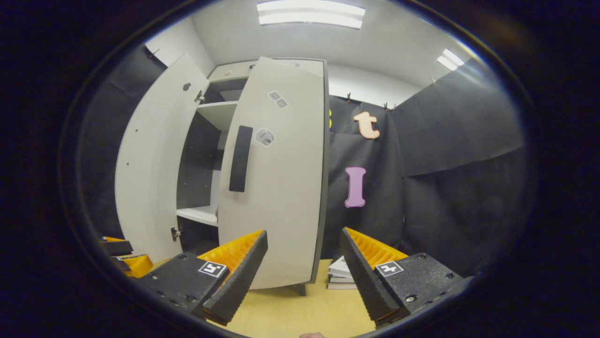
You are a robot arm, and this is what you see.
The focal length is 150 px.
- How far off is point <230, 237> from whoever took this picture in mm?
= 308
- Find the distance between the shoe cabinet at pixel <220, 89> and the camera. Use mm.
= 532
